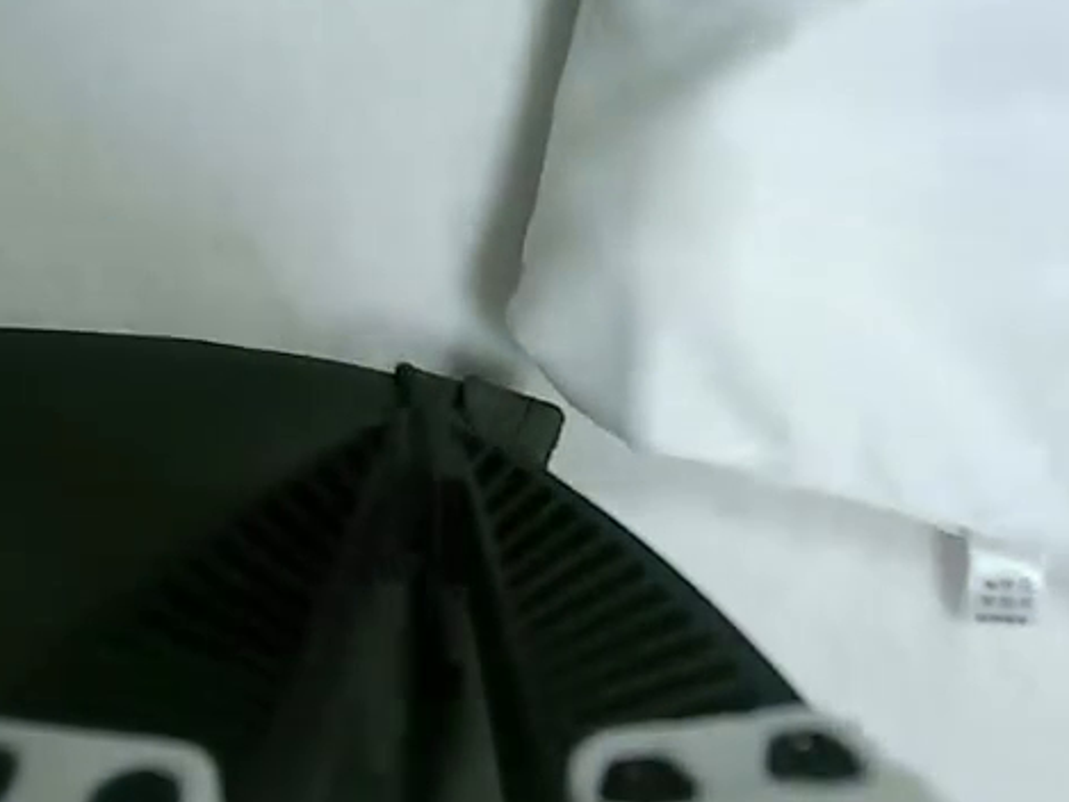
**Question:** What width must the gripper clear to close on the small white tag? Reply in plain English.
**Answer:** The true width of the small white tag is 1.3 centimeters.

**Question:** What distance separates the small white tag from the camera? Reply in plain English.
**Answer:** Seen from the camera, the small white tag lies at a depth of 18.7 centimeters.

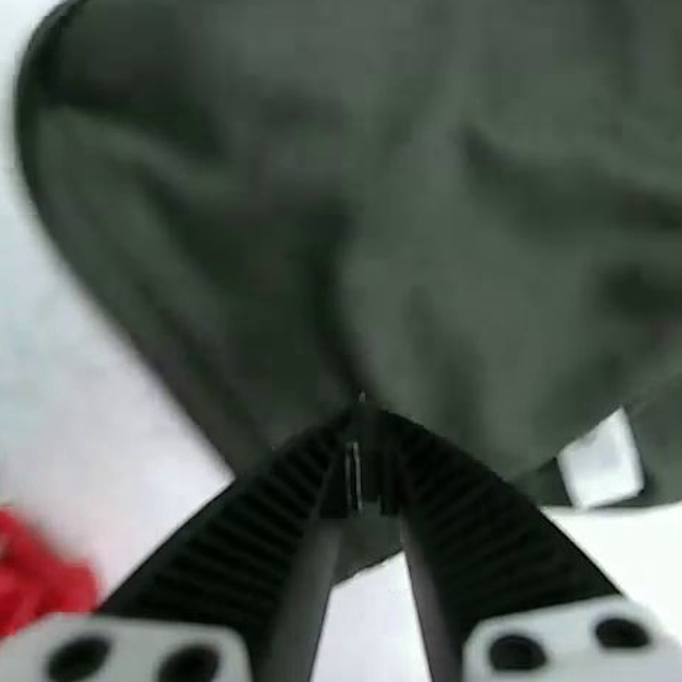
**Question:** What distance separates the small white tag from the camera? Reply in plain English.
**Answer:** Seen from the camera, the small white tag lies at a depth of 16.2 centimeters.

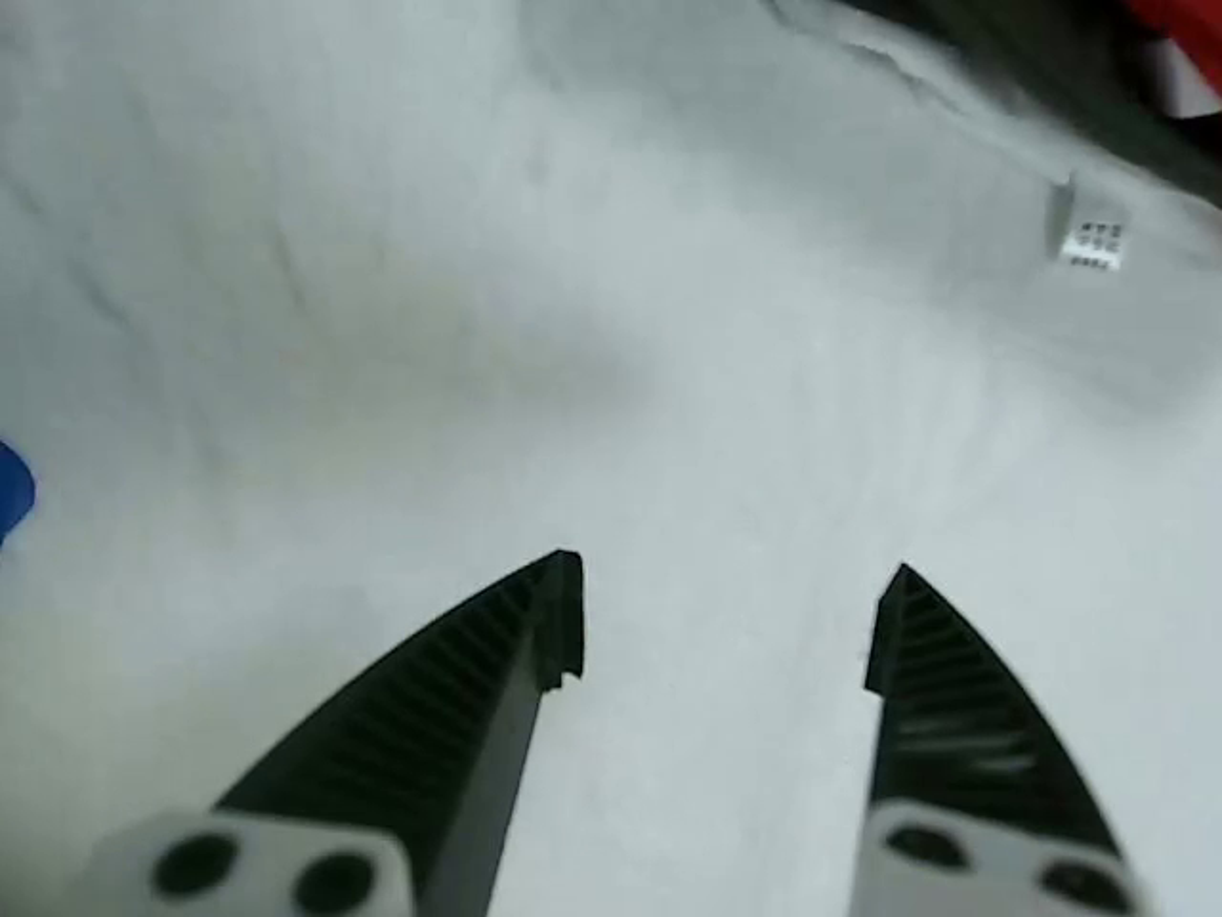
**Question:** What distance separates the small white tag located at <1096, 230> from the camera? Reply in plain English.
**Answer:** Seen from the camera, the small white tag located at <1096, 230> lies at a depth of 18.2 centimeters.

